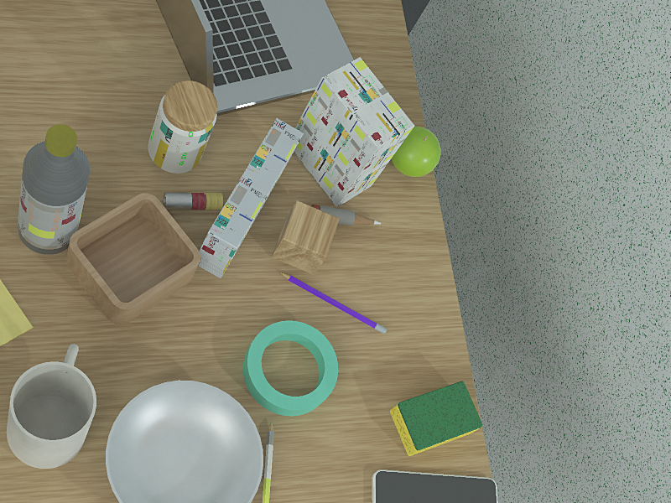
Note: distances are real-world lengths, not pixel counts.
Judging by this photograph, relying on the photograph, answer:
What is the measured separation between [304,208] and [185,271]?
6.63 inches

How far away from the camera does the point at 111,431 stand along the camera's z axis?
45.36 inches

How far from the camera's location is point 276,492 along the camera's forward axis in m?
1.217

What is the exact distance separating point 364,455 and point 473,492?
0.137 m

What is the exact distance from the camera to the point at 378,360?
132.0cm

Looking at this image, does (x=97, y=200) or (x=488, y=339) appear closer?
(x=97, y=200)

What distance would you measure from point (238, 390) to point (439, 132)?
98.6cm

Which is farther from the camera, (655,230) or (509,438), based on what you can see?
(509,438)

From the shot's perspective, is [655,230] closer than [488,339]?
Yes

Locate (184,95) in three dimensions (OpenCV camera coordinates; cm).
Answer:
(-17.3, -17.8, 125.0)

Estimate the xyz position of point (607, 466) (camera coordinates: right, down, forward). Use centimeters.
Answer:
(39.0, 30.8, 156.1)

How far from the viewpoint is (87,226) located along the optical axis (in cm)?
122.3

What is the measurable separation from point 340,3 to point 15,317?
25.08 inches

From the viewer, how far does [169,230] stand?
1.266 metres

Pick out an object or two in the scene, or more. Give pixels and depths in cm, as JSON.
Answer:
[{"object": "sponge", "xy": [435, 417], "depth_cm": 127.5}, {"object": "pencil", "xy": [335, 303], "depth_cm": 132.5}, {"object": "bin", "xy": [132, 258], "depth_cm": 127.5}, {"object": "bowl", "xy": [184, 447], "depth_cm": 120.3}]

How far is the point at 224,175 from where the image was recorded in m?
1.359

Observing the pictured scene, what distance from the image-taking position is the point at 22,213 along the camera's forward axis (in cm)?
119.1

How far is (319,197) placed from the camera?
138.7 centimetres
